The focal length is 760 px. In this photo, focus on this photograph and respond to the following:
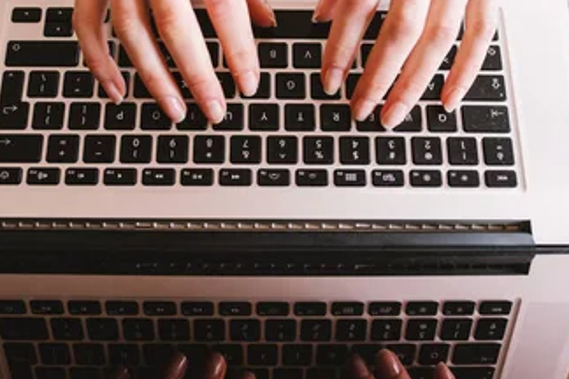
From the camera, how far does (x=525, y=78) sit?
1.98 feet

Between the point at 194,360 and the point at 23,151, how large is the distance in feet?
0.66

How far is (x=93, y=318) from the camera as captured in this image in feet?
1.81

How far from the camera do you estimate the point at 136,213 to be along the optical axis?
1.80 ft

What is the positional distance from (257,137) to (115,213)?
12cm

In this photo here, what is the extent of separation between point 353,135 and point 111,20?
8.2 inches

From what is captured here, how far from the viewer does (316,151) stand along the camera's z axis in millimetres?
569

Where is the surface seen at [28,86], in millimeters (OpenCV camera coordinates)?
(-198, -80, 583)

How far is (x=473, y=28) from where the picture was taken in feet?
1.95

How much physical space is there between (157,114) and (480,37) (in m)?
0.25

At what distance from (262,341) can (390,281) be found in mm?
106

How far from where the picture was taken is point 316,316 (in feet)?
1.83

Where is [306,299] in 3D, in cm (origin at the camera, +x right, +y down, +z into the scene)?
(2, 8, 56)

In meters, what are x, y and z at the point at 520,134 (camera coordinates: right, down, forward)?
(0.18, -0.04, 0.59)

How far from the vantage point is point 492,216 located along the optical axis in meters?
0.56

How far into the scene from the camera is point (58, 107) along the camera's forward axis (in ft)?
1.89

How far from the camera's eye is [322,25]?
0.61m

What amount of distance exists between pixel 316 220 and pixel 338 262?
40 millimetres
